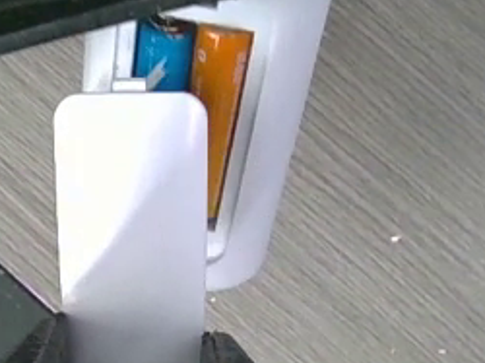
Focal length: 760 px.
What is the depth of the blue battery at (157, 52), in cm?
13.6
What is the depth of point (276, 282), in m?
0.309
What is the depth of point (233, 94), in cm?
13.8
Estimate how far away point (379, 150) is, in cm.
28.0
